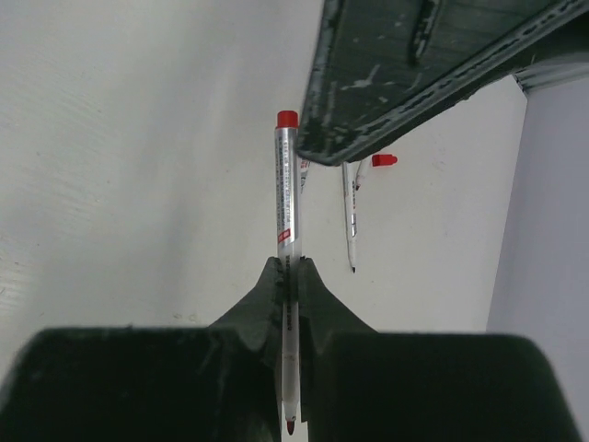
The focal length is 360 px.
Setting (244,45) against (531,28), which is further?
(244,45)

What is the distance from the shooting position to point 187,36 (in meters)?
0.28

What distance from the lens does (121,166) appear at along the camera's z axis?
25.0 centimetres

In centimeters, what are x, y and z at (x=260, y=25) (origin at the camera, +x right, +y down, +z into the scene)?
(-3.1, -17.8, 32.0)

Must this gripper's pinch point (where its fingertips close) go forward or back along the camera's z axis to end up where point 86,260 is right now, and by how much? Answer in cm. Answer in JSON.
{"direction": "forward", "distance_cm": 8.7}

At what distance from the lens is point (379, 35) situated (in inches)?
3.33

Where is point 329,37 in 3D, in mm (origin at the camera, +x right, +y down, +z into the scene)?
(8, -46, 87)

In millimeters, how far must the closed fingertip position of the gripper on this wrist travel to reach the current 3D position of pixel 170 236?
154

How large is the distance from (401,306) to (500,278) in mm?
282

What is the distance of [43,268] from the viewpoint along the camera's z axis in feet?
0.73

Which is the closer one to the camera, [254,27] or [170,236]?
[170,236]

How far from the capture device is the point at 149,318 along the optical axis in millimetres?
262

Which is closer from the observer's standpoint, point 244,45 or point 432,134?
point 244,45

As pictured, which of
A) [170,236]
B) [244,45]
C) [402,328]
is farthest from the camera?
[402,328]

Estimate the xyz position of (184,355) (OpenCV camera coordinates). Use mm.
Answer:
(-10, 12, 33)

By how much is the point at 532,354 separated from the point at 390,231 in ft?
1.34

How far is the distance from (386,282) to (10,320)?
1.160ft

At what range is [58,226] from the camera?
227 millimetres

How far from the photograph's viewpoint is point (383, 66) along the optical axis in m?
0.09

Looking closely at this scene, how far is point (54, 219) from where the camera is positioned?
226 mm

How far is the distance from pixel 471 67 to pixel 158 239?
9.37 inches

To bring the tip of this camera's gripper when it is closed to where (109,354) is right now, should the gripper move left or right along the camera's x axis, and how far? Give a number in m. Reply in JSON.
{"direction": "left", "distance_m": 0.016}

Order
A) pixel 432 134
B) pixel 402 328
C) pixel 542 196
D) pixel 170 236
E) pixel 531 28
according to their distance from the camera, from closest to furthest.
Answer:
pixel 531 28
pixel 170 236
pixel 402 328
pixel 432 134
pixel 542 196

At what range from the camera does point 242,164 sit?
309 mm

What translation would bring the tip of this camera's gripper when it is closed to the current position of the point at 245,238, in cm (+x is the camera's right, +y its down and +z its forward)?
(-4.2, -0.4, 16.1)

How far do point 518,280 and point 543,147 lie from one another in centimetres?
25.7

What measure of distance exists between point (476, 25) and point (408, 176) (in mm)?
388
